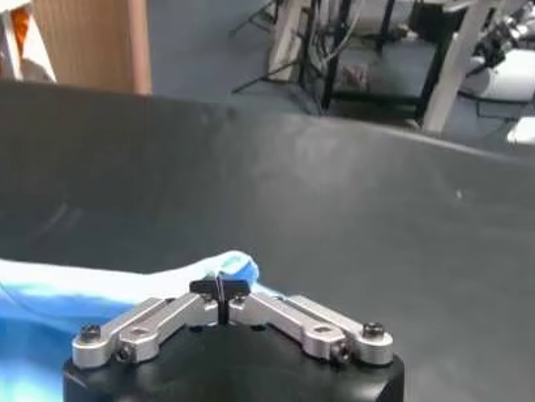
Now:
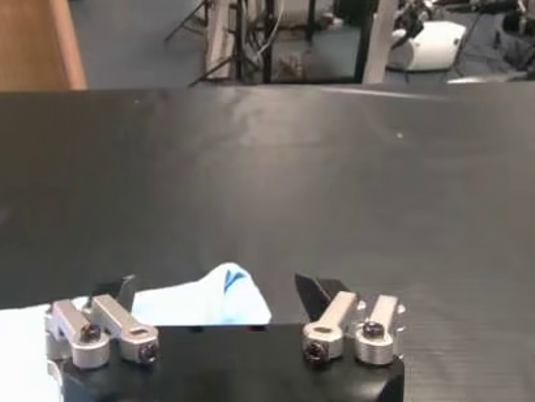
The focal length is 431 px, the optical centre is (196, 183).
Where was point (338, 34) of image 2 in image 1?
[410, 48]
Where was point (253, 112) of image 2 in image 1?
[315, 145]
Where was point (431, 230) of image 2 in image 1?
[473, 300]
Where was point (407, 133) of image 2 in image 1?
[467, 194]
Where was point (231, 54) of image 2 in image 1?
[296, 57]
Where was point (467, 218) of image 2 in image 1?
[513, 294]
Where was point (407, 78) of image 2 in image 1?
[478, 108]
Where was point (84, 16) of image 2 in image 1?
out of view
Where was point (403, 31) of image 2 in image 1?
[482, 60]
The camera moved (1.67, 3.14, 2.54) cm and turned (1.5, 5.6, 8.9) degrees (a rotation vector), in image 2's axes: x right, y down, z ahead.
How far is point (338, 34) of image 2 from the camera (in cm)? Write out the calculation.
Same point in image 1: (410, 48)
Lens distortion: small
With the camera's turn undone = (410, 48) rotated by (-1.5, -5.6, -8.9) degrees = (337, 39)
Shift in y = 39 − 34 = 5 px, too small to triangulate
Estimated depth ≈ 327.2 cm
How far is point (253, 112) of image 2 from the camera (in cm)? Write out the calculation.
Same point in image 1: (315, 145)
Lens distortion: small
With the camera's turn undone = (315, 145) rotated by (-1.5, -5.6, -8.9) degrees = (264, 143)
Shift in y = 143 − 112 = 31 px
Pixels from centre = 143 − 183 = -40 px
Depth = (focal length × move down − pixels from centre × move ahead) ÷ shift = (431 × 3.14 − (-40) × 2.54) ÷ 31 = (1353.34 − (-101.6)) ÷ 31 = 1454.94 ÷ 31 = 46.9 cm
